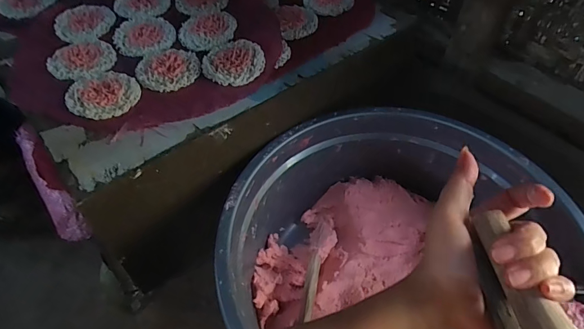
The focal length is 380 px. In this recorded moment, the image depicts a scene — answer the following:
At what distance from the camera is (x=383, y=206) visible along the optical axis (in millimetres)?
577

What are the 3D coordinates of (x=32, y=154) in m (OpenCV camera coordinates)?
(-0.474, -0.019, 0.703)

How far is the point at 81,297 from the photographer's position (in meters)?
1.359

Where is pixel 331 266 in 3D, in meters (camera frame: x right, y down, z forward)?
(0.058, 0.148, 0.561)

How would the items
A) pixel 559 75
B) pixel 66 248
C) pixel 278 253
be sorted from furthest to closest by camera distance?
1. pixel 66 248
2. pixel 559 75
3. pixel 278 253

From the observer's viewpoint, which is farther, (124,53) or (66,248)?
(66,248)

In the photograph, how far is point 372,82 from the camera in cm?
56.0

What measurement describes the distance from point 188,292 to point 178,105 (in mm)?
276

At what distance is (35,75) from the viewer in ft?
1.501

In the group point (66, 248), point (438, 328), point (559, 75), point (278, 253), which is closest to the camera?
point (438, 328)

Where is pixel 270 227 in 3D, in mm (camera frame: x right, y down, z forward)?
(-32, 92, 561)

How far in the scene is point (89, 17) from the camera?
535 mm

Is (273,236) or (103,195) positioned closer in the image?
(103,195)

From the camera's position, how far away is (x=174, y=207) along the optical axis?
0.463 m

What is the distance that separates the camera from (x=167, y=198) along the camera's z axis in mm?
434

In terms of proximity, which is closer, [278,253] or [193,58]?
[193,58]

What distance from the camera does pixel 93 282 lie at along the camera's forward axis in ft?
4.521

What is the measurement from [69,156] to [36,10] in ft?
0.945

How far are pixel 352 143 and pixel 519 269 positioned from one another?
0.360 m

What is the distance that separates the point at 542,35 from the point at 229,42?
1.714ft

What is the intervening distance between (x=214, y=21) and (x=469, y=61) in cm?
40.2

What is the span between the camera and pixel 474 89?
0.634 meters

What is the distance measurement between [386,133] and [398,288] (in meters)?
0.333
